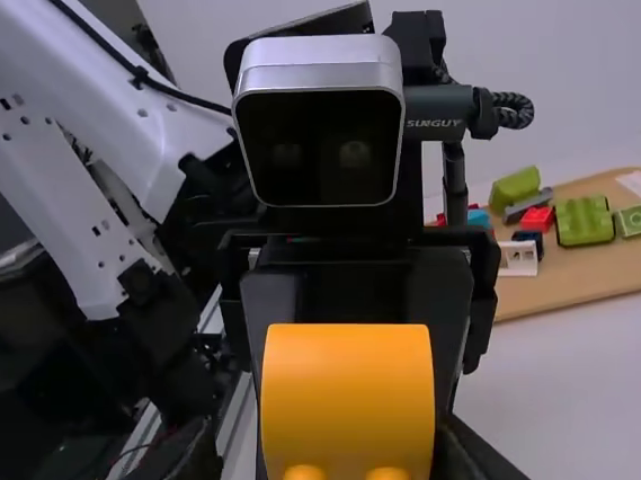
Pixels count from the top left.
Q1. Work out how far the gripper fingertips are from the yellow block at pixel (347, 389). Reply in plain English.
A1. Straight-line range from the fingertips to the yellow block at pixel (347, 389): 0.022 m.

